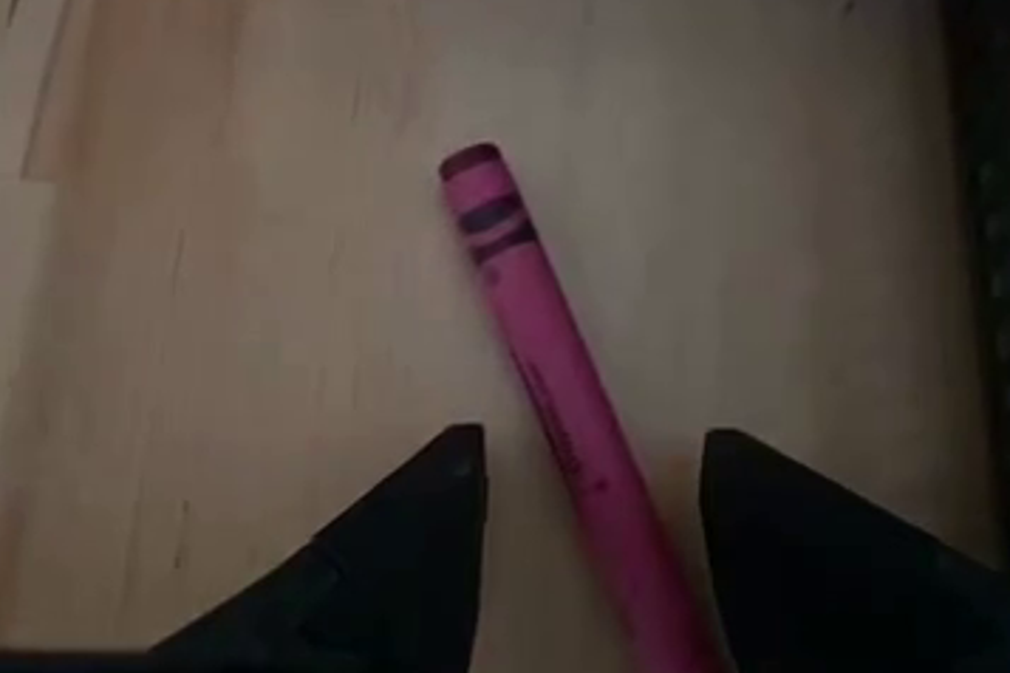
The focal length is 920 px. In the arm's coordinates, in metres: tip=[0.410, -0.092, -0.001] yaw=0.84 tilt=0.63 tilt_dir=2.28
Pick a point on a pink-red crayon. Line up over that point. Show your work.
Pink-red crayon: at (553, 377)
Spot straight below the gripper: (599, 475)
Error right in the picture ≈ -0.006 m
Error up in the picture ≈ 0.011 m
Picture right, in the arm's axes = (cos(yaw), sin(yaw)) = (cos(0.84), sin(0.84)) = (0.667, 0.745)
Picture up, in the arm's axes = (-sin(yaw), cos(yaw)) = (-0.745, 0.667)
Move = error right · picture right + error up · picture up = -0.006 · (0.667, 0.745) + 0.011 · (-0.745, 0.667) = (-0.012, 0.003) m
New position = tip + move = (0.410, -0.092) + (-0.012, 0.003) = (0.398, -0.089) m
Distance to move = √((-0.012)² + 0.003²) = 0.012 m
Already lined up (within 0.02 m)? 0.012 < 0.02, so yes
